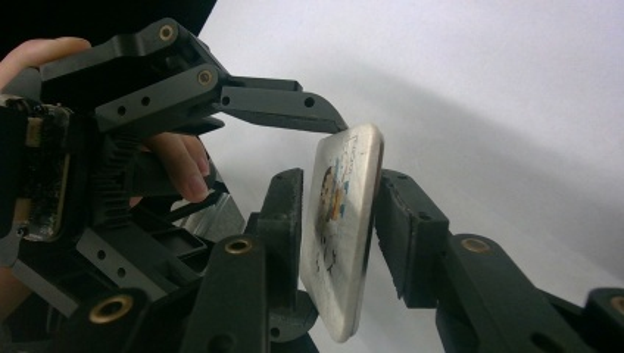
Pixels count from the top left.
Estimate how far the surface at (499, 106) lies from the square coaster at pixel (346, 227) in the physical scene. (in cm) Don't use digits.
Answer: Twelve centimetres
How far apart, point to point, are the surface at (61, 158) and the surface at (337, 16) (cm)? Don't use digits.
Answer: Twenty-two centimetres
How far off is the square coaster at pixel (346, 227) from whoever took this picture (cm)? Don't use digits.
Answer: Seven centimetres
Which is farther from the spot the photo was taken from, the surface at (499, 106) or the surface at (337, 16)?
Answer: The surface at (337, 16)
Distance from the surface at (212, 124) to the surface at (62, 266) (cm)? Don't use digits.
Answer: Eight centimetres
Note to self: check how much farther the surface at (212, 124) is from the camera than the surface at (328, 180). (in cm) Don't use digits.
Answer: Five centimetres
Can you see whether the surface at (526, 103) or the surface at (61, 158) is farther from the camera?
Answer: The surface at (526, 103)
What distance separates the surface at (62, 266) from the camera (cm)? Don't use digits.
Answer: Ten centimetres
